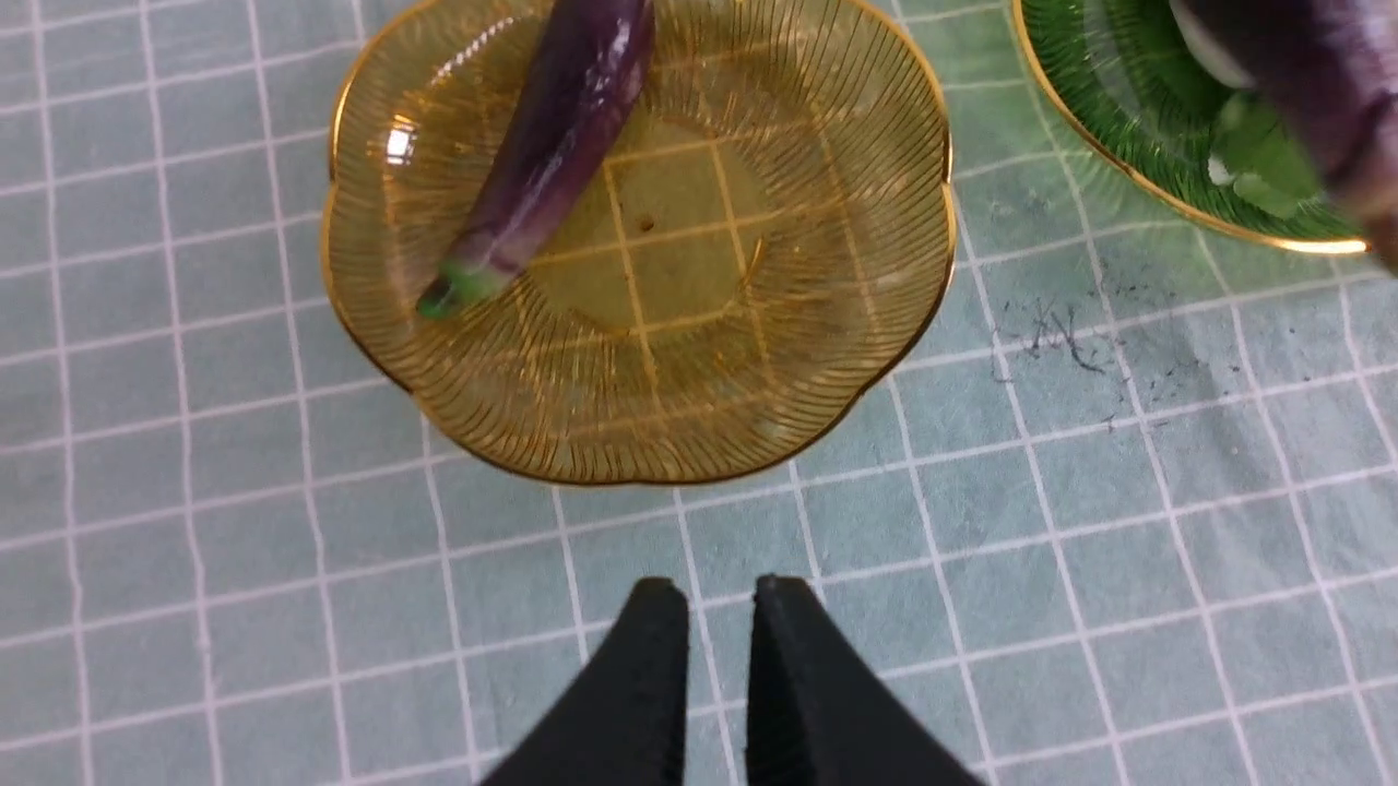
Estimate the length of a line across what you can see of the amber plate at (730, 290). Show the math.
True size ≈ 24.3 cm
Edge pixels: (322, 242), (955, 242)
Size in pixels = 955 − 322 = 633 px
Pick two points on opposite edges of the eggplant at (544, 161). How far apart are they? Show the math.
True size ≈ 3.7 cm
Edge pixels: (502, 142), (589, 181)
Size in pixels = √((589 − 502)² + (181 − 142)²) = 95 px
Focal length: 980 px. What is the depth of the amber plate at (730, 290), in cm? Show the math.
Distance = focal length × true size ÷ size in pixels = 980 × 24.3 ÷ 633 = 37.6 cm
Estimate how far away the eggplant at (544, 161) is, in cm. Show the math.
Distance = focal length × true size ÷ size in pixels = 980 × 3.7 ÷ 95 = 38.2 cm
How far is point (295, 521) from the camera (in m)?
0.395
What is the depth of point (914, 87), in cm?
40.0
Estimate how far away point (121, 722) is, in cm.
37.8
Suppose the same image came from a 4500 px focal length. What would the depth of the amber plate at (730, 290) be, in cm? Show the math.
Distance = focal length × true size ÷ size in pixels = 4500 × 24.3 ÷ 633 = 172.7 cm
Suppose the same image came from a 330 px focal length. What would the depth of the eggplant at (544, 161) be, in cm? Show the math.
Distance = focal length × true size ÷ size in pixels = 330 × 3.7 ÷ 95 = 12.9 cm
